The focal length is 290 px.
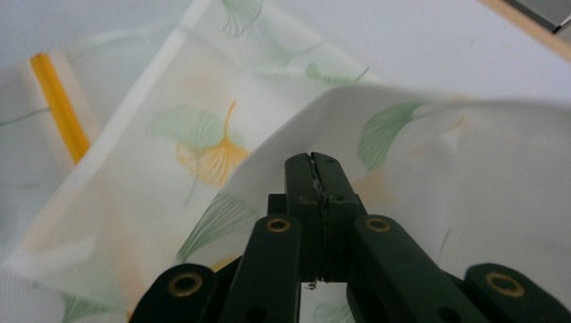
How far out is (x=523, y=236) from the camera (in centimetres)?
17.5

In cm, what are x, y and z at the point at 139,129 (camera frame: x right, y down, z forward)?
(-9.1, -2.0, 18.2)

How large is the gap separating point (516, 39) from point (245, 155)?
25.4cm

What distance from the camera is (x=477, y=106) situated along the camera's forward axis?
8.42 inches

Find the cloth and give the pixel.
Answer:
[418,135]

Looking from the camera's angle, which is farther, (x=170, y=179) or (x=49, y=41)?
(x=49, y=41)

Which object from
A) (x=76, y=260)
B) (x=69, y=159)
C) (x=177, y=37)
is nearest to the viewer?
(x=76, y=260)

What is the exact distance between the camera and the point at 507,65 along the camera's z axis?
236 mm

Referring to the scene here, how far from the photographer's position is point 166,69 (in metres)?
0.209

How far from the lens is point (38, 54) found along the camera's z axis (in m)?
0.207

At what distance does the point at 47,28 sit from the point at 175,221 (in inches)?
7.55

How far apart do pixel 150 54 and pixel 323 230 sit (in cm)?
20.1

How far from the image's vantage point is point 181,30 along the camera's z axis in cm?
23.0

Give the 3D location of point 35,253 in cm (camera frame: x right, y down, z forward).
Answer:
(-12.3, 4.6, 14.4)

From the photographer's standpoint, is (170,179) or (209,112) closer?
(170,179)

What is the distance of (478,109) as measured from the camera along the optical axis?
212 mm

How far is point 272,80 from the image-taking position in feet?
0.690

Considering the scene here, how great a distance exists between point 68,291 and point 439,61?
0.929ft
